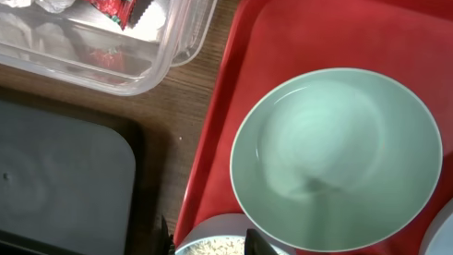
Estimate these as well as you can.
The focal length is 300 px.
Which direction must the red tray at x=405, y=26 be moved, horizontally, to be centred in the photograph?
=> left
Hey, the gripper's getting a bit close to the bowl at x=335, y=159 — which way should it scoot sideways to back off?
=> left
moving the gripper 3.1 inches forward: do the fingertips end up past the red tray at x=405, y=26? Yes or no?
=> no
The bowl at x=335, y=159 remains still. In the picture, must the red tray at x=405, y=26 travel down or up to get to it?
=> down
